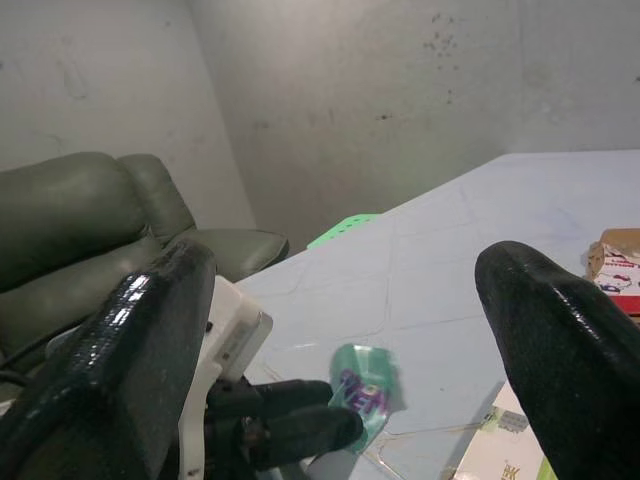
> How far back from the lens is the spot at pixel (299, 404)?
The spot at pixel (299, 404) sits about 24.0 centimeters away.
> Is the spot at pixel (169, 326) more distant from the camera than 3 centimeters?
Yep
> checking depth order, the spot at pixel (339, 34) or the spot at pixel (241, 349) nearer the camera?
The spot at pixel (241, 349) is closest.
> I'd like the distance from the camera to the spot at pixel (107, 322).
About 6.3 centimeters.
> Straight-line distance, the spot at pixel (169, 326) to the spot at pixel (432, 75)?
That's roughly 101.5 centimeters.
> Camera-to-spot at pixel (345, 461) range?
That's 25.4 centimeters.
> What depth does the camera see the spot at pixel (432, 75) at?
That's 95.5 centimeters.
